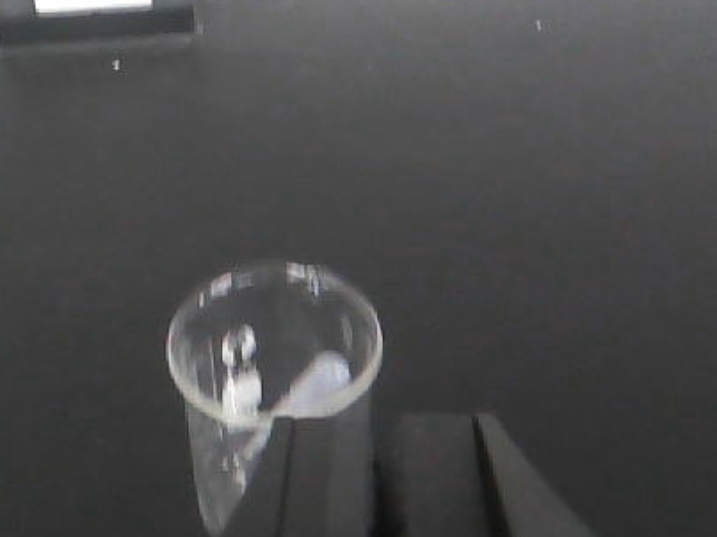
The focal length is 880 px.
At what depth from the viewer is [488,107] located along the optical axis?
0.63 meters

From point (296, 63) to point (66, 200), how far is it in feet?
0.72

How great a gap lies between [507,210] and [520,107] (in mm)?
128

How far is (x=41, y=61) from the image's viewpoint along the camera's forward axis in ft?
2.15

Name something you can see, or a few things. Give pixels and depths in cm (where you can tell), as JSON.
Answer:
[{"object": "pipette", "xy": [315, 384], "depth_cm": 30.7}, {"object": "beaker", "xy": [271, 340]}]

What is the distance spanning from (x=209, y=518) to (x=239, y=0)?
50.7 cm

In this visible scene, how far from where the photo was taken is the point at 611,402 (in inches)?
16.59

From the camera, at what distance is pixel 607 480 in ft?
1.27

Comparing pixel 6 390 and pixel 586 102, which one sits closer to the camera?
pixel 6 390

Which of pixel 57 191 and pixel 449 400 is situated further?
pixel 57 191

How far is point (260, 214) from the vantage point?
0.53 meters

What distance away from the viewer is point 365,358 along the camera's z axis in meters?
0.33

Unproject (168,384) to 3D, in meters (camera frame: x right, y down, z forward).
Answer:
(-0.090, 0.056, 0.423)

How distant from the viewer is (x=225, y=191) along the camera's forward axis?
21.41 inches

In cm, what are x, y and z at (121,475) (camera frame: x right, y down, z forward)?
(-10.1, 8.9, 38.3)

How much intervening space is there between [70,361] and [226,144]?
8.02 inches

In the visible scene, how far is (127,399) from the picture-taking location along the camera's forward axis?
16.37 inches

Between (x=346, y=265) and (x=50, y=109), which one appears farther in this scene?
(x=50, y=109)
